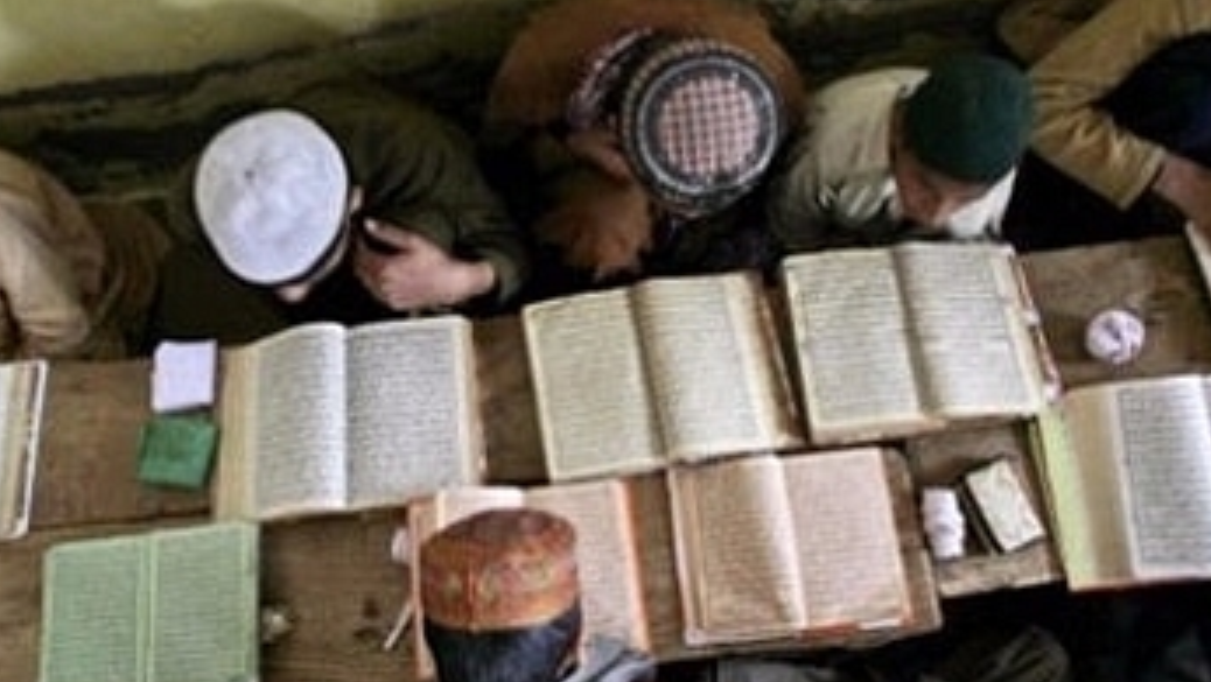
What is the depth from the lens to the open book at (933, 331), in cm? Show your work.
Opposite edges: (792, 356), (1037, 315)
True size across the view ≈ 35.8 cm
Size in the image = √((1037 − 792)² + (356 − 315)²) = 248 px
Focal length ≈ 1230 px
Depth = focal length × true size / size in the image = 1230 × 35.8 / 248 = 177.6 cm
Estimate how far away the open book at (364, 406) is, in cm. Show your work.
Opposite edges: (218, 417), (480, 419)
True size across the view ≈ 37.6 cm
Size in the image = √((480 − 218)² + (419 − 417)²) = 262 px
Depth = focal length × true size / size in the image = 1230 × 37.6 / 262 = 176.5 cm
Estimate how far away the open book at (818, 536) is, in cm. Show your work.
Opposite edges: (673, 552), (925, 553)
True size across the view ≈ 34.5 cm
Size in the image = √((925 − 673)² + (553 − 552)²) = 252 px
Depth = focal length × true size / size in the image = 1230 × 34.5 / 252 = 168.4 cm
